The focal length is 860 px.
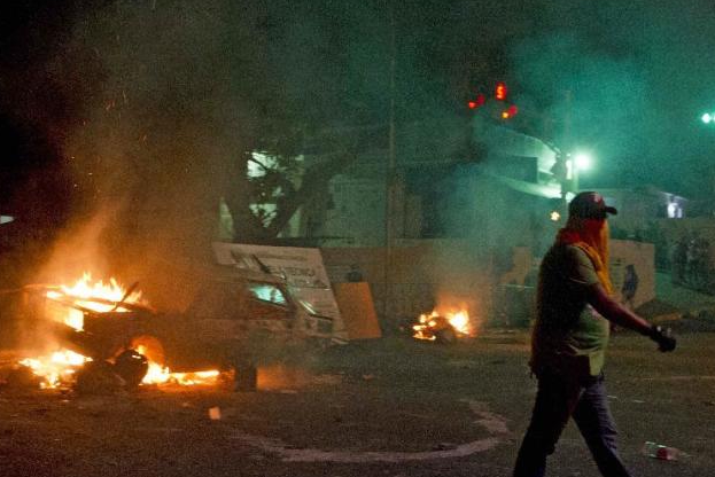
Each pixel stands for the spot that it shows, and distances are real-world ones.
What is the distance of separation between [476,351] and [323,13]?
837cm

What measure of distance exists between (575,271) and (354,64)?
1689cm

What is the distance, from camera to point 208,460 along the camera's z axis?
20.2 ft

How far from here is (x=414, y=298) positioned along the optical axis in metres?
20.2

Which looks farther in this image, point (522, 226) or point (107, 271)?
point (522, 226)

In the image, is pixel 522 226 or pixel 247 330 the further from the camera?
pixel 522 226

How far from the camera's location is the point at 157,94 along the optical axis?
17.5 metres

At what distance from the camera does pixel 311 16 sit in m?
18.6

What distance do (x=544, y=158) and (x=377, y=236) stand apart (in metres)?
8.35

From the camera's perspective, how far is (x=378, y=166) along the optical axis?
2633 cm

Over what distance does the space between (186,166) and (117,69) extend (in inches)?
115

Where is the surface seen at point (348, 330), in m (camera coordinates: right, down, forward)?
(-0.18, 1.81, 16.67)

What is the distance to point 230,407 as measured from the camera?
8.41 meters

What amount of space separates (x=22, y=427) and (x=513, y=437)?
13.8 feet

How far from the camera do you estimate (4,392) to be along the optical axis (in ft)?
29.6

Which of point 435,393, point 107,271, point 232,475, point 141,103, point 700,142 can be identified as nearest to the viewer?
point 232,475

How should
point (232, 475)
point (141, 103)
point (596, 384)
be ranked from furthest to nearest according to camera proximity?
point (141, 103)
point (232, 475)
point (596, 384)

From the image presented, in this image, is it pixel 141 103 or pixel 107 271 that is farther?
pixel 141 103

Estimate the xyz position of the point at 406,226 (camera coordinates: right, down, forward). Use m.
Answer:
(1.52, -0.37, 26.51)

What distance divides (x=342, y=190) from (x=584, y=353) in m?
22.4

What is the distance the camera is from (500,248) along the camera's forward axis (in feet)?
73.8

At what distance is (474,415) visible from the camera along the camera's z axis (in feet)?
27.4

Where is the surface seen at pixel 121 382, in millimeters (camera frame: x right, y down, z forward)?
(-2569, 1565, 9211)
